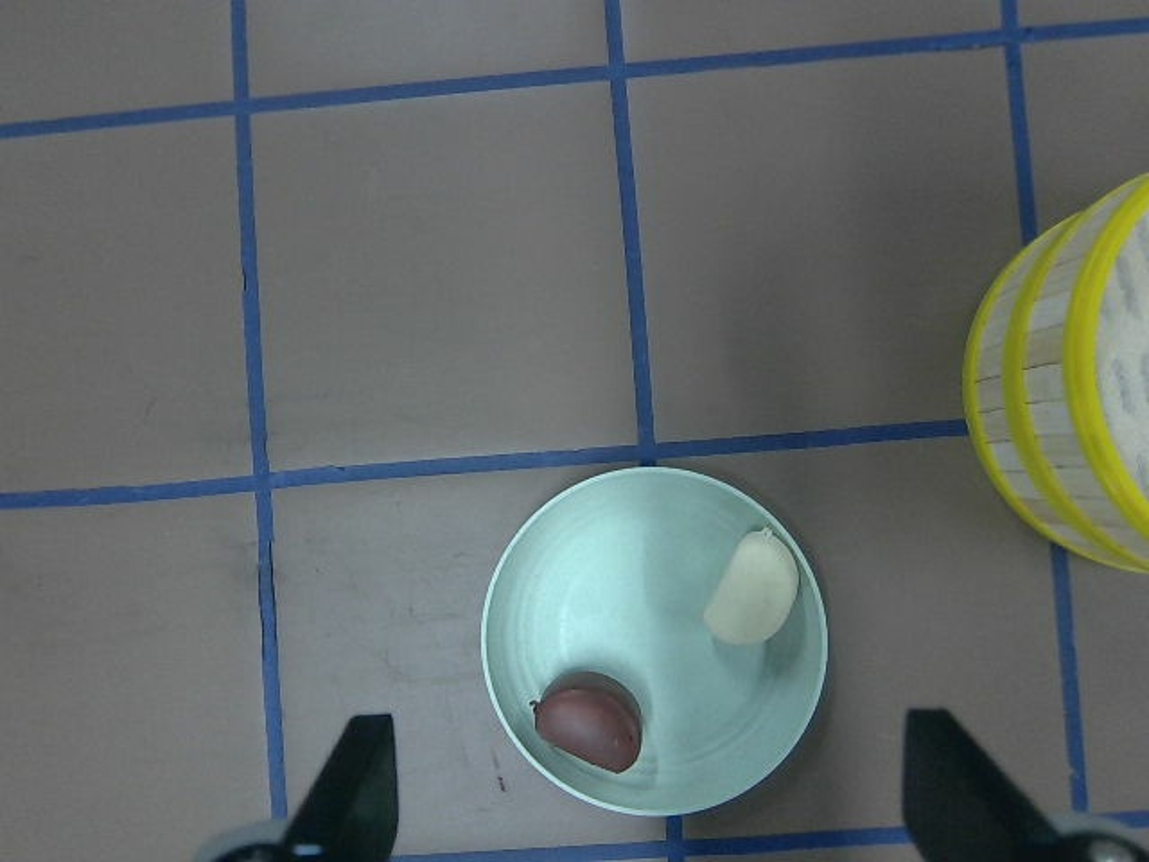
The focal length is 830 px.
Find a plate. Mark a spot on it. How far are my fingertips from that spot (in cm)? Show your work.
Where the fingertips would meet: pixel (643, 732), depth: about 16.0 cm
Plate: pixel (604, 582), depth: about 50.8 cm
Ahead = object depth - fingertip depth = 50.8 - 16.0 = 34.8 cm
Right of the fingertips: about 0.1 cm
Down from the fingertips: about 3.5 cm
Distance = sqrt(ahead^2 + right^2 + down^2) = sqrt(34.8^2 + 0.1^2 + 3.5^2) = 35.0 cm
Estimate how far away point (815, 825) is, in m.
0.498
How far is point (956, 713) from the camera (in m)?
0.497
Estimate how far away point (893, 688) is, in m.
0.499
